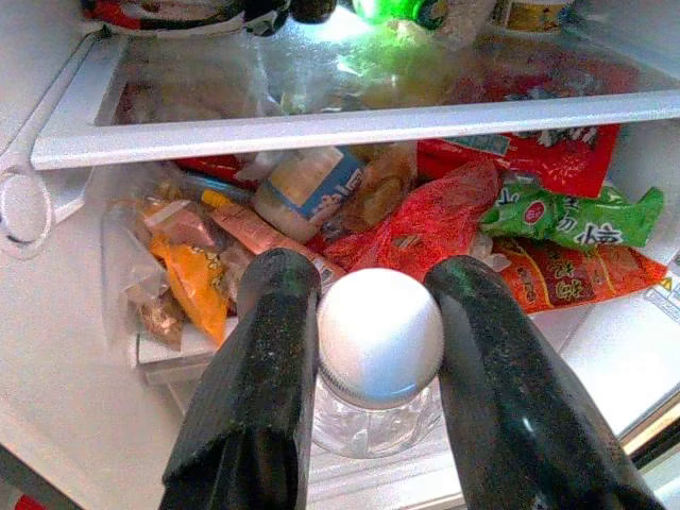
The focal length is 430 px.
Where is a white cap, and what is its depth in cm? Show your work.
Pixel: (380, 329)
Edges: (380, 269), (380, 408)
Size in the image = 408 - 269 = 139 px
Physical size: about 2.8 cm
Depth = focal length * physical size / size in the image = 430 * 2.8 / 139 = 8.7 cm
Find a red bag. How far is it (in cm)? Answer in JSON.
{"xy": [430, 228], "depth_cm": 42.7}
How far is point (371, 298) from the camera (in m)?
0.088
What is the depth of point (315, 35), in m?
0.486
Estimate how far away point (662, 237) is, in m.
0.478
